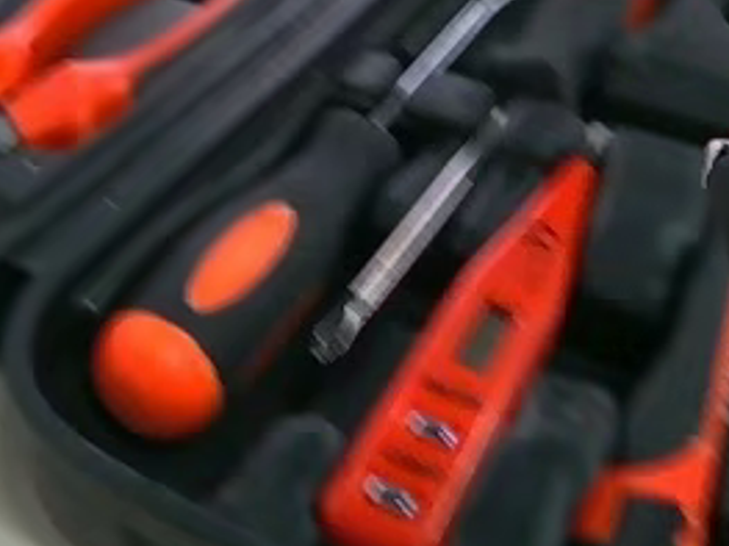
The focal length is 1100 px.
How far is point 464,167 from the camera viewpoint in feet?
0.747

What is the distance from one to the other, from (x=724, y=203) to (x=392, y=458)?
0.074 m

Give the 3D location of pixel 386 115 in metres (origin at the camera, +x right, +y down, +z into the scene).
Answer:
(0.005, -0.035, 0.238)

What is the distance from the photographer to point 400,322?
20.0 centimetres

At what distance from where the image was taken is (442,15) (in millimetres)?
279

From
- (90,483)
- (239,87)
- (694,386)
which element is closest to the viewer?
(90,483)

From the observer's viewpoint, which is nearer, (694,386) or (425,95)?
(694,386)

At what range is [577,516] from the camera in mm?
167

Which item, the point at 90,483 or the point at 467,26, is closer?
the point at 90,483

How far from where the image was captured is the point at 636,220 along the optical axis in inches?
8.46

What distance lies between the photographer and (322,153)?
0.219m

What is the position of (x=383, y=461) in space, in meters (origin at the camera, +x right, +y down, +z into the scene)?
(0.002, 0.027, 0.163)

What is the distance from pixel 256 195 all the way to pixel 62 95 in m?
0.049

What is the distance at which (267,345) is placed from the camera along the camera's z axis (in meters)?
0.186

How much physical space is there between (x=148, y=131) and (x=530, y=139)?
0.080 m

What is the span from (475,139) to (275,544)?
0.361ft

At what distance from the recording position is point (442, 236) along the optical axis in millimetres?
216

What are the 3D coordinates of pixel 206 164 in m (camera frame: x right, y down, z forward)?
(-0.031, -0.021, 0.211)

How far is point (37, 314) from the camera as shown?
0.170 m

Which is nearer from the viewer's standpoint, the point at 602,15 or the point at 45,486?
the point at 45,486

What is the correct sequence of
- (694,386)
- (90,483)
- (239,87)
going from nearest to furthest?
(90,483)
(694,386)
(239,87)

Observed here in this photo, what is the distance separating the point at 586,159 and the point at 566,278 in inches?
1.55

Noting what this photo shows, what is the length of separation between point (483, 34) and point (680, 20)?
0.049 meters
